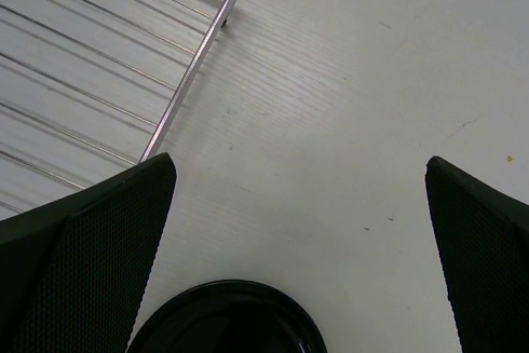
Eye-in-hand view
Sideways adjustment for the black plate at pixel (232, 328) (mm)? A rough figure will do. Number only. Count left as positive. 57
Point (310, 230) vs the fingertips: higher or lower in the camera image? lower
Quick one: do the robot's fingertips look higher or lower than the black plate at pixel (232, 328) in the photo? higher
